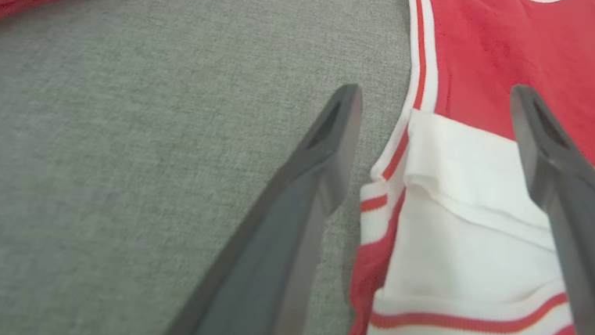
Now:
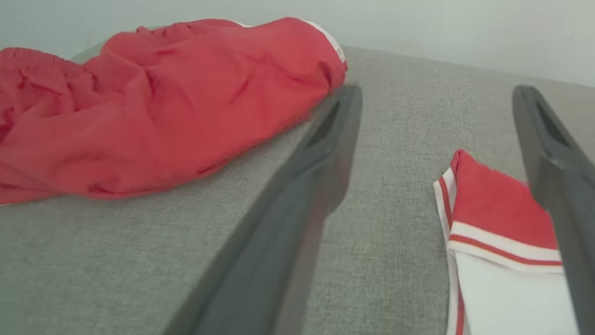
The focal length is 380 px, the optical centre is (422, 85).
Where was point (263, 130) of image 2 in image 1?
out of view
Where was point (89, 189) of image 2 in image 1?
out of view
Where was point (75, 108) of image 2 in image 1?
out of view
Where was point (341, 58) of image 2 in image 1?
out of view
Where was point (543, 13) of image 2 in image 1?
out of view
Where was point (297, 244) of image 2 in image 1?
on the gripper
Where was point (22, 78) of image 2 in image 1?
out of view
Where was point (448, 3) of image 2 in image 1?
out of view
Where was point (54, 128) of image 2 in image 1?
out of view
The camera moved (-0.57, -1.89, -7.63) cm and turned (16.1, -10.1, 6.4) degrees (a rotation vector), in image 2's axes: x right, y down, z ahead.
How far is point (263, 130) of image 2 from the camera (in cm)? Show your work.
Match in image 1: out of view, so can't triangulate
Estimated depth: about 24.9 cm
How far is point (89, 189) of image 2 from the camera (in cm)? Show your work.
Match in image 1: out of view, so can't triangulate
Estimated depth: about 19.5 cm
